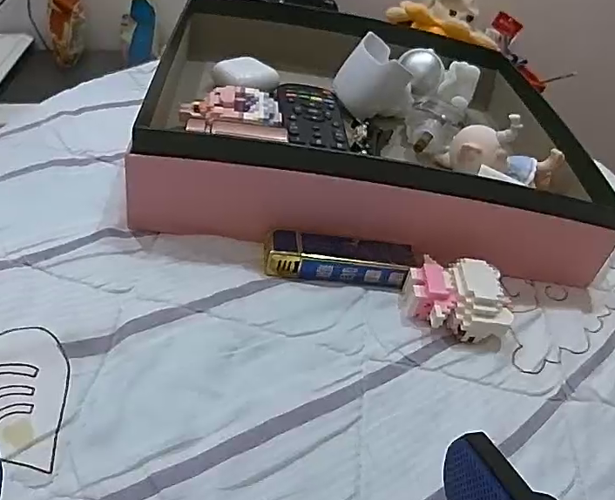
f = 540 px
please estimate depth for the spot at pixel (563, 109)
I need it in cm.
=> 142.0cm
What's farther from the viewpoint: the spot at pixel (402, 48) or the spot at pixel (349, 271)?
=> The spot at pixel (402, 48)
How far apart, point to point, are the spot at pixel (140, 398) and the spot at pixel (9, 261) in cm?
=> 9.8cm
